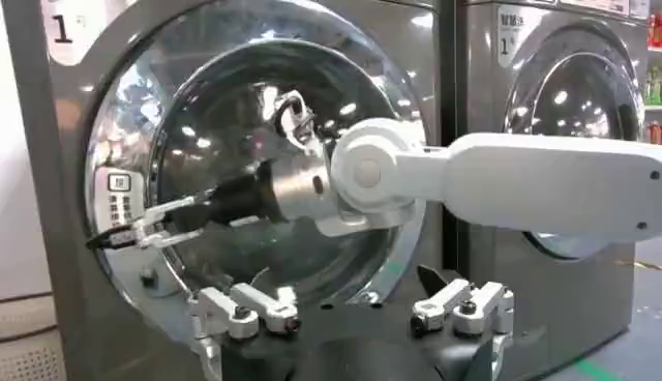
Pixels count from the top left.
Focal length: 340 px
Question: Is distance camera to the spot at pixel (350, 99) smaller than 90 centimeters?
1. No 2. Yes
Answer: 2

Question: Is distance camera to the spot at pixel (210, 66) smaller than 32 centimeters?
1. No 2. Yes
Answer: 1

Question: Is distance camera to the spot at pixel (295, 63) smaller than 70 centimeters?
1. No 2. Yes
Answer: 2

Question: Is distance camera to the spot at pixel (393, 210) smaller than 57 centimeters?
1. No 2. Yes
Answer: 2

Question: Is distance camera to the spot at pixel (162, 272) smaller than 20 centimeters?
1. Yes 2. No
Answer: 2

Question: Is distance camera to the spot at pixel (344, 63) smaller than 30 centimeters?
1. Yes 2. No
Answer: 2

